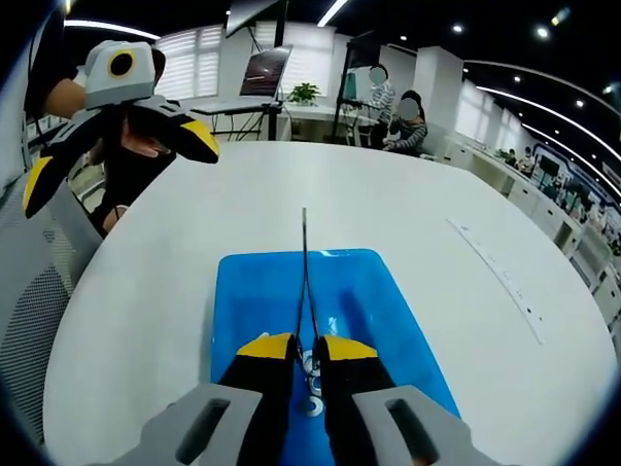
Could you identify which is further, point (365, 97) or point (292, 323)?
point (365, 97)

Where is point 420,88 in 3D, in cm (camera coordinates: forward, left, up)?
(301.3, -205.4, 270.6)

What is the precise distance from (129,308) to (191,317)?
0.231 ft

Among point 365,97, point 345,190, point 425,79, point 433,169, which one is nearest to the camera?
point 345,190

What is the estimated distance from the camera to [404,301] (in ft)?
0.430

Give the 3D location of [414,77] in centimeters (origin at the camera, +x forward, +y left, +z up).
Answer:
(331.5, -218.6, 328.9)

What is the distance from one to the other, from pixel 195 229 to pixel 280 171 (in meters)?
0.236

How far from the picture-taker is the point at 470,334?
0.159 meters

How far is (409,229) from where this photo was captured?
30.4 centimetres

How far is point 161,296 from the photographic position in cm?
16.2

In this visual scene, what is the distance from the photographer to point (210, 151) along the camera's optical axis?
0.457ft

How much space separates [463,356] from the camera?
141mm

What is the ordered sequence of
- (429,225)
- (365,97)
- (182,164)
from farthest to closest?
(365,97)
(182,164)
(429,225)

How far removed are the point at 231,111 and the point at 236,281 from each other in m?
0.649

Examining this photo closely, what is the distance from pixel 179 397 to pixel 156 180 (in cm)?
41.1

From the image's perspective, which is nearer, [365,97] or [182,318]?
[182,318]

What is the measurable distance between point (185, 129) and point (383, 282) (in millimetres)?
193

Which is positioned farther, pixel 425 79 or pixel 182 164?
pixel 425 79

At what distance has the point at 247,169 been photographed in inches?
16.68

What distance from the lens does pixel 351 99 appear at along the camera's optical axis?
1536 mm

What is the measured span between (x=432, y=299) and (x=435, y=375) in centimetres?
12.5

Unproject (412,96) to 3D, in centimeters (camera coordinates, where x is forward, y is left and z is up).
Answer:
(155.0, -93.7, 126.7)

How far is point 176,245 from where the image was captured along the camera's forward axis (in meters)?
0.220
